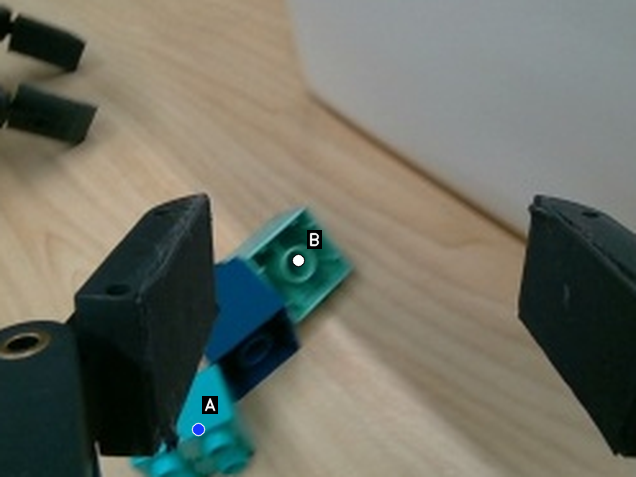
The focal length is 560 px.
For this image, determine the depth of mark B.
214 mm
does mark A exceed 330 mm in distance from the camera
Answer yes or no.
No
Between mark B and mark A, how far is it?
75 mm
